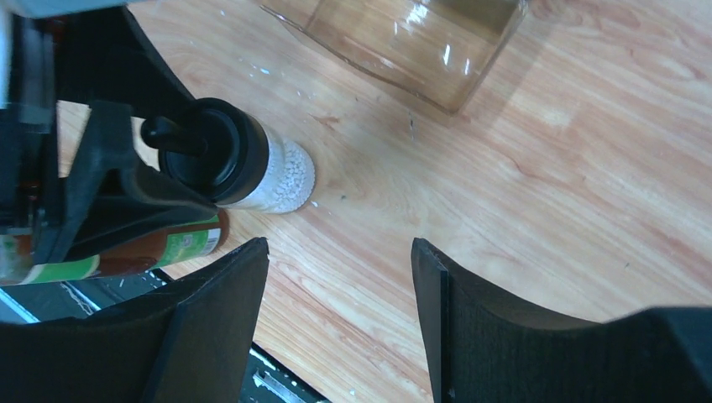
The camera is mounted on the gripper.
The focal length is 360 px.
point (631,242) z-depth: 0.259 m.
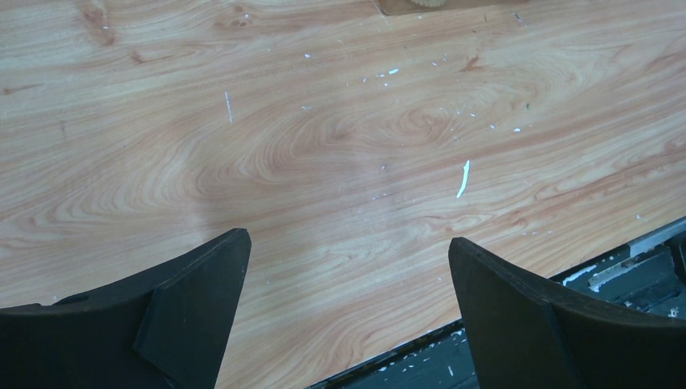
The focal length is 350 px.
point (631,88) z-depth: 0.351 m.
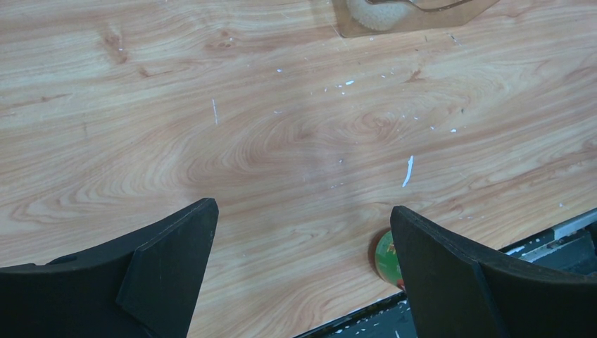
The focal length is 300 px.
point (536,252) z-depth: 0.339 m.
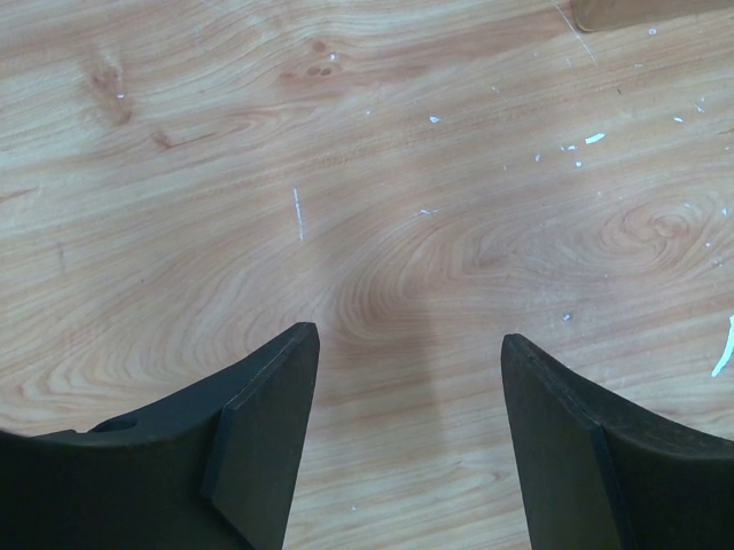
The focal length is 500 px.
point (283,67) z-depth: 0.217 m.
